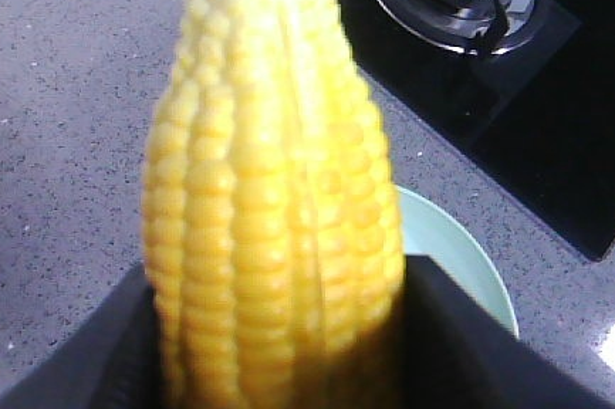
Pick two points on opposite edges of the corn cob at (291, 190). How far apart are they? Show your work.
Physical size ≈ 3.9 cm
Opposite edges: (143, 195), (395, 188)
Size in the image = √((395 - 143)² + (195 - 188)²) = 252 px
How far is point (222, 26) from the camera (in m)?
0.097
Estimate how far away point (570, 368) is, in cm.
48.2
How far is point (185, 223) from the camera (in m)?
0.099
